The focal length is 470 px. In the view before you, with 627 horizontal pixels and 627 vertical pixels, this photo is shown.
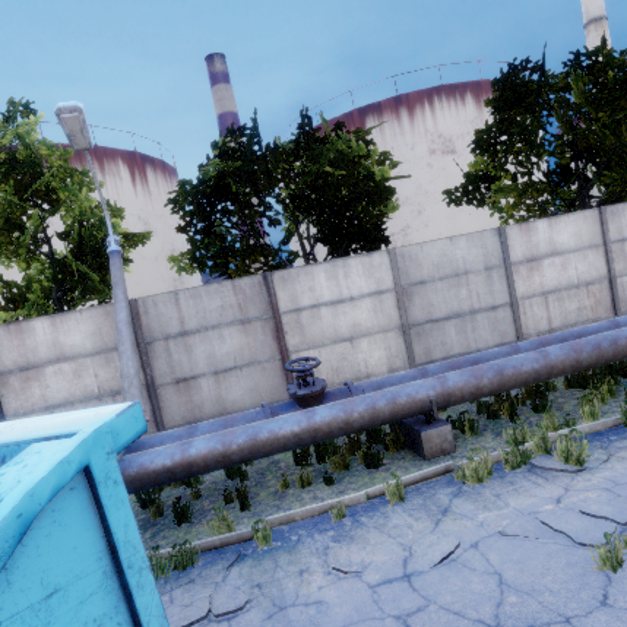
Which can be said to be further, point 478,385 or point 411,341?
point 411,341

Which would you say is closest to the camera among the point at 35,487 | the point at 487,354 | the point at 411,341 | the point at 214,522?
the point at 35,487

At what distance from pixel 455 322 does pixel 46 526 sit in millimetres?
10401

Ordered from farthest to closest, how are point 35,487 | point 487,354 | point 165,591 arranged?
point 487,354, point 165,591, point 35,487

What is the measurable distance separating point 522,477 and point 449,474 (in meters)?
1.05

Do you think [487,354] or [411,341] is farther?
[411,341]

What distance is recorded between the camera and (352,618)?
14.9 ft

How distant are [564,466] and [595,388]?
3866mm

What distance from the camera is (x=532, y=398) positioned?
29.5 feet

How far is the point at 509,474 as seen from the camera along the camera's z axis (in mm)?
6824

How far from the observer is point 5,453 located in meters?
2.34

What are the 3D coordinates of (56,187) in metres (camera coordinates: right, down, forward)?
(-8.01, -3.90, 14.62)

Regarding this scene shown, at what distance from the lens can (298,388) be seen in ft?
27.7

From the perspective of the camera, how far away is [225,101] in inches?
2687

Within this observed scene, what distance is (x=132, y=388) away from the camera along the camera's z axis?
8469 millimetres

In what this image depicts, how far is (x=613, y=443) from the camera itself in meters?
7.14

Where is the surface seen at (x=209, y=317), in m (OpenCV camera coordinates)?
(-2.22, 0.10, 10.02)

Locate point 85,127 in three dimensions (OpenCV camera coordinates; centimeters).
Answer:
(-429, -349, 887)

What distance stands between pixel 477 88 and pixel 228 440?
86160 mm

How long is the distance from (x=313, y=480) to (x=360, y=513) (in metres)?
1.59

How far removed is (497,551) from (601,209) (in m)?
10.1

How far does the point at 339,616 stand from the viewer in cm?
461

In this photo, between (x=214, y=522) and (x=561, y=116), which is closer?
(x=214, y=522)
